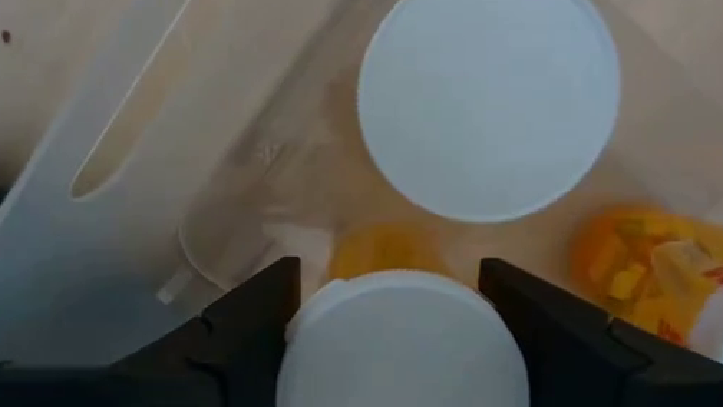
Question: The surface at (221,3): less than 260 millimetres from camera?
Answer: yes

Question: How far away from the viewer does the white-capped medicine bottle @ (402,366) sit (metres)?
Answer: 0.08 metres

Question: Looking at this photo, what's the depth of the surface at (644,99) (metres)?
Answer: 0.15 metres

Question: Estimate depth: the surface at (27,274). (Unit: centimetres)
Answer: 9 centimetres

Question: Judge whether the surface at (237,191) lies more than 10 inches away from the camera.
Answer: no

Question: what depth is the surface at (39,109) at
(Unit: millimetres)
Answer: 150 millimetres

